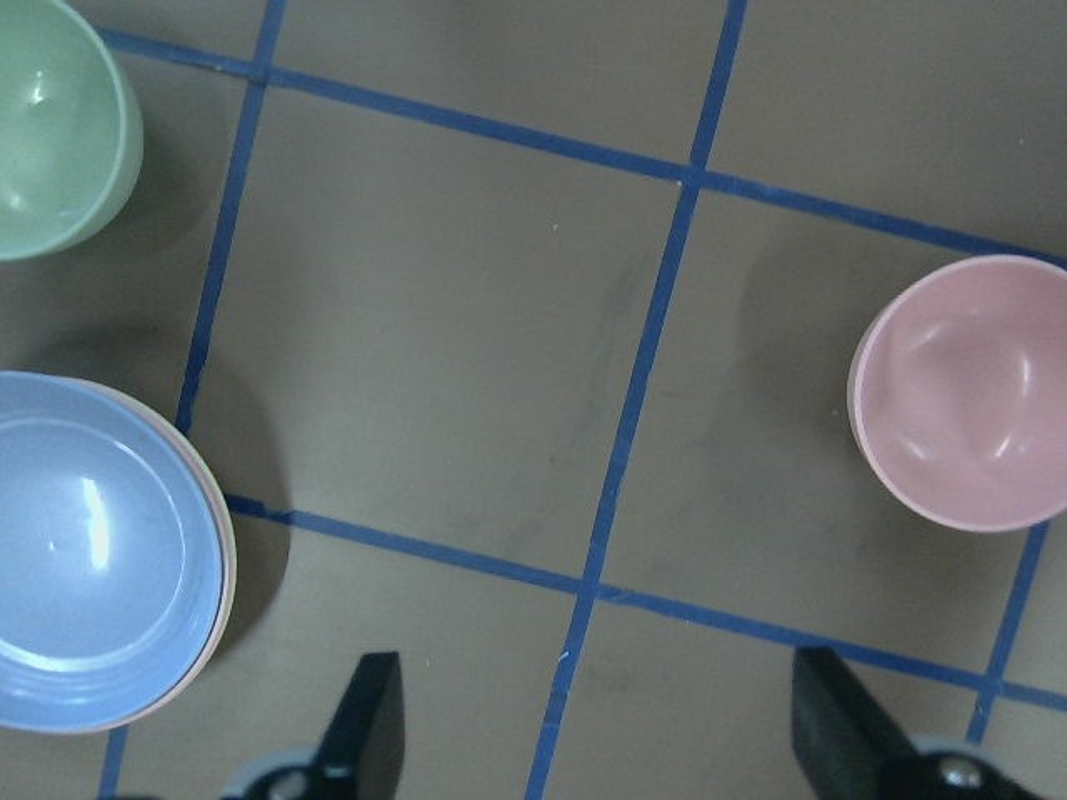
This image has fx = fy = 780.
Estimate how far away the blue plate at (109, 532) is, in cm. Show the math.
True size: about 18.4 cm
Edge pixels: (111, 399), (111, 725)
Size in the image = 725 - 399 = 326 px
Distance from the camera = focal length * true size / size in the image = 780 * 18.4 / 326 = 44.0 cm
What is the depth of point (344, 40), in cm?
42.3
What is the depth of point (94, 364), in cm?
44.2
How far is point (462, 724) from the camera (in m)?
0.454
